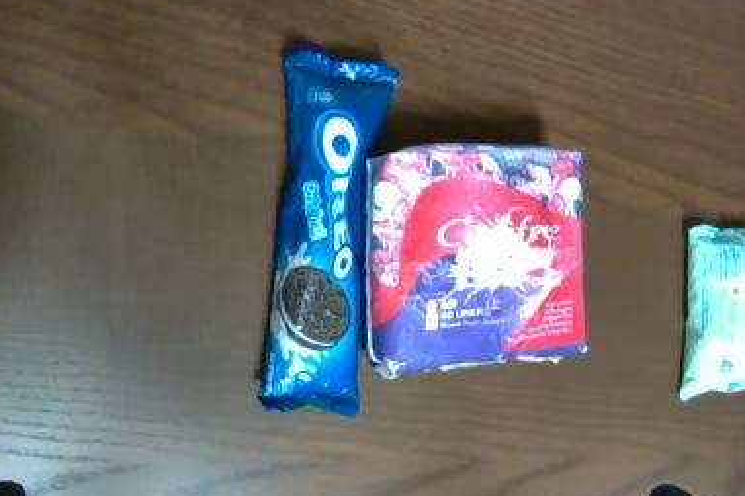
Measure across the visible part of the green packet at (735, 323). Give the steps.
Actual span ≈ 12.2 cm
Edge pixels: (732, 392), (740, 230)
Apparent span = √((740 − 732)² + (392 − 230)²) = 162 px
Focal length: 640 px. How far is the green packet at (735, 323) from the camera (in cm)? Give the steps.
Depth = focal length × actual span ÷ apparent span = 640 × 12.2 ÷ 162 = 48.2 cm
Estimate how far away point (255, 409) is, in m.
0.369
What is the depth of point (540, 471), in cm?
44.1
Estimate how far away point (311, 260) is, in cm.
33.9
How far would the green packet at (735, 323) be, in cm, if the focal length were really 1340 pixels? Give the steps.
Depth = focal length × actual span ÷ apparent span = 1340 × 12.2 ÷ 162 = 100.9 cm
